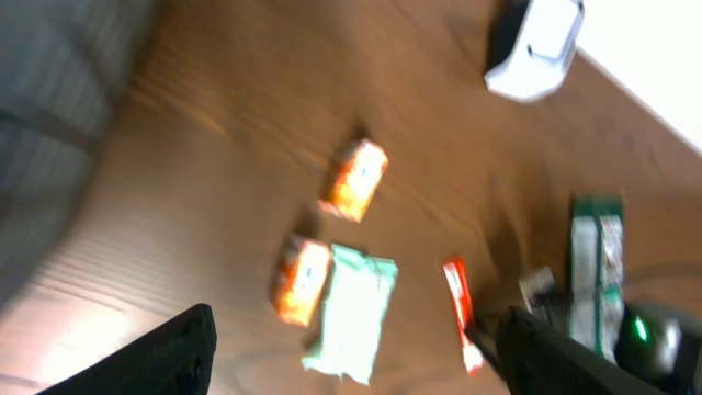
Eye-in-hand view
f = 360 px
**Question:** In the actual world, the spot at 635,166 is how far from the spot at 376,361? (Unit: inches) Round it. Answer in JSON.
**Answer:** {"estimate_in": 23}

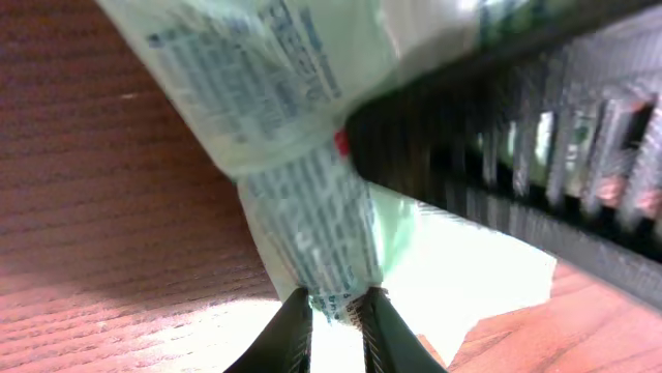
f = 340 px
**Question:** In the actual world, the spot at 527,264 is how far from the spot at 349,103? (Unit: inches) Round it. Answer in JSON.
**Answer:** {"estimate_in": 4}

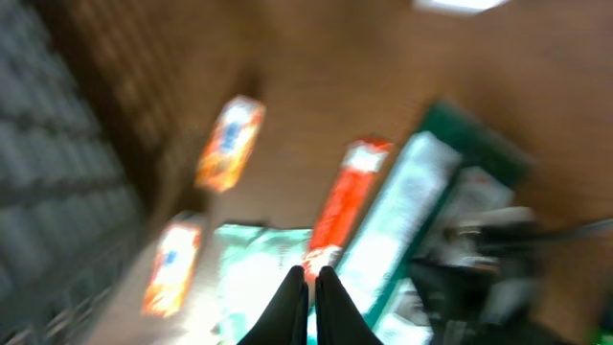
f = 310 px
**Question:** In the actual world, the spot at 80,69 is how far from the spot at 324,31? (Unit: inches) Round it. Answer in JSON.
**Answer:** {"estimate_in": 9}

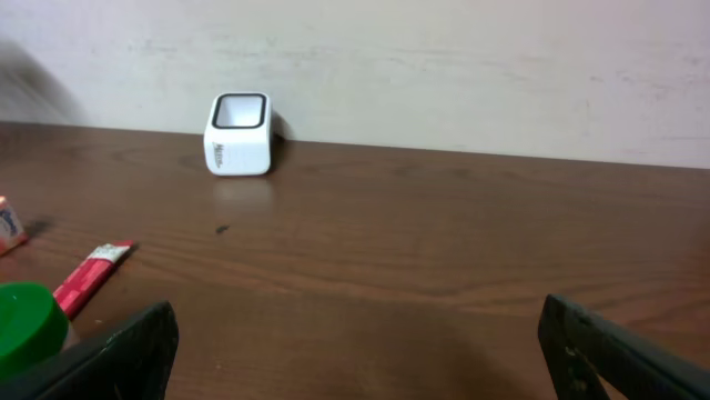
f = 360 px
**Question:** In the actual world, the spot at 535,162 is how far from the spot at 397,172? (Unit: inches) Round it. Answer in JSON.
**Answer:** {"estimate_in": 9}

